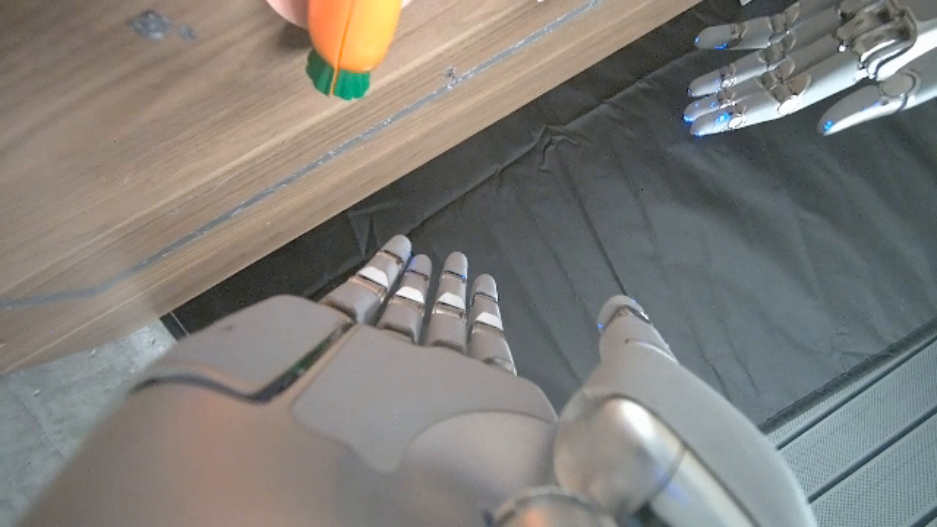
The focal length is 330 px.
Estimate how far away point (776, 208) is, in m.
0.649
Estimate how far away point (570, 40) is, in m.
0.430
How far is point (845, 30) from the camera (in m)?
0.217
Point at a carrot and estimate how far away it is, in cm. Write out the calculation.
Location: (352, 35)
Edge pixels: (312, 49), (387, 50)
Size in the image = √((387 - 312)² + (50 - 49)²) = 75 px
Real size ≈ 3.4 cm
Depth = focal length × real size / size in the image = 330 × 3.4 / 75 = 15.0 cm
